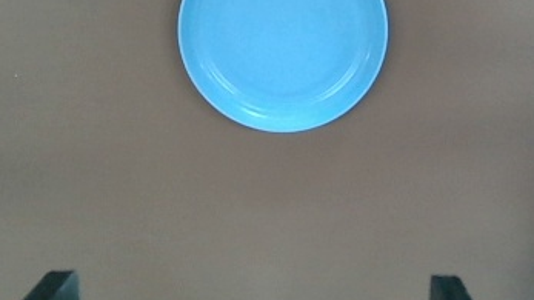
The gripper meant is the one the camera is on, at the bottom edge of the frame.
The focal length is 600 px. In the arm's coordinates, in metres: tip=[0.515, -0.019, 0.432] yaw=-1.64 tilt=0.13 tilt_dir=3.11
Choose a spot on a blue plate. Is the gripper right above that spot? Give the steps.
Blue plate: pixel (283, 16)
Going straight down, the gripper lands at: (281, 26)
Gap right in the image ≈ 0.002 m
Gap up in the image ≈ 0.010 m
Image right, in the arm's axes = (cos(yaw), sin(yaw)) = (cos(-1.64), sin(-1.64)) = (-0.069, -0.998)
Image up, in the arm's axes = (-sin(yaw), cos(yaw)) = (0.998, -0.069)
Move = gap right × image right + gap up × image up = 0.002 × (-0.069, -0.998) + 0.010 × (0.998, -0.069) = (0.010, -0.003) m
Goal = tip + move = (0.515, -0.019) + (0.010, -0.003) = (0.525, -0.022) m
Length of the move = √(0.010² + (-0.003)²) = 0.010 m
Lined up (within 0.02 m)? 0.010 < 0.02, so yes
